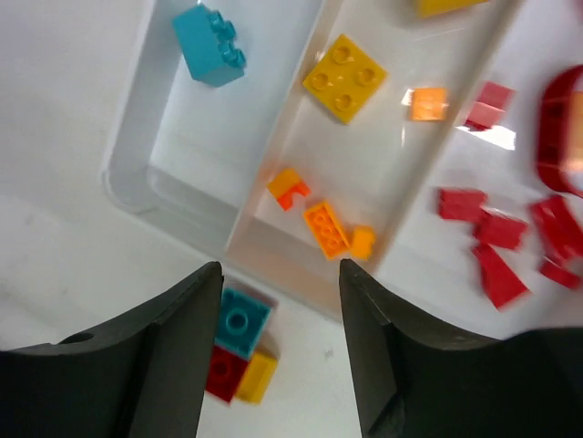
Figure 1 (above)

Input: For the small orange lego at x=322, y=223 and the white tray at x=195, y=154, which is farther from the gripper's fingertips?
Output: white tray
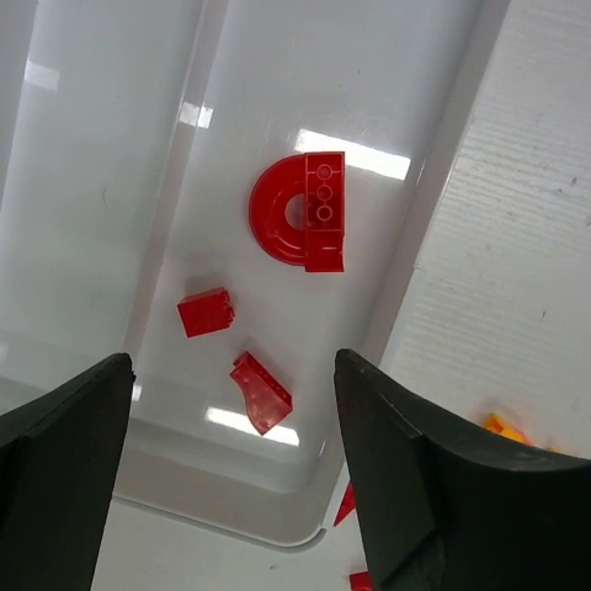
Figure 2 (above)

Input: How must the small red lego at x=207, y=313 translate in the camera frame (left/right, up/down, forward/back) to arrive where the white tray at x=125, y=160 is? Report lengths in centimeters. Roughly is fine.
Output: left 4 / up 7 / forward 0
